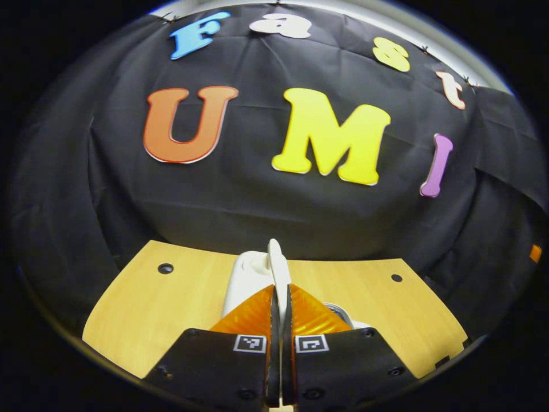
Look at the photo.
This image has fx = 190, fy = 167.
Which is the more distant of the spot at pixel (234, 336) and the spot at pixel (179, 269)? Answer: the spot at pixel (179, 269)
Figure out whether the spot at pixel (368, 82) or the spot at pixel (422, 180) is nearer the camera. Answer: the spot at pixel (368, 82)
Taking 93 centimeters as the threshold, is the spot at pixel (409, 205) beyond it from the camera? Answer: no
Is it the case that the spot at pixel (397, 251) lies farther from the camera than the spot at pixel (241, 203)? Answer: yes
